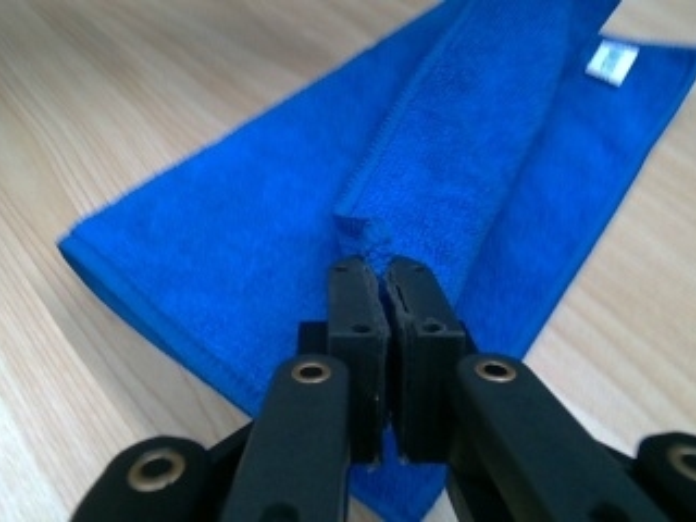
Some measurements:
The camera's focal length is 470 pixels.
1. I'd like the distance from the camera to the towel at (x=312, y=205). Report lengths in cm.
I'd estimate 18.2cm.
2. The white label at (x=612, y=59) is how far from the camera (cm)?
Depth: 26.8cm.
3. depth from camera for the spot at (x=488, y=496)
Report lengths in cm.
That's 6.6cm.
4. For this image, determine the depth of the spot at (x=446, y=98). Report lengths in cm.
It's 19.3cm away.
5. Please determine whether the spot at (x=209, y=281) is closer to the camera than the spot at (x=577, y=199). Yes or no?
Yes
6. Distance of the spot at (x=399, y=162) from the lens (cm)?
Its depth is about 17.5cm.
7. i need the depth for the spot at (x=16, y=59)
Report lengths in cm.
The spot at (x=16, y=59) sits about 20.7cm away.
8. Looking at this photo, what's the depth of the spot at (x=7, y=31) (cm)?
About 21.6cm from the camera.
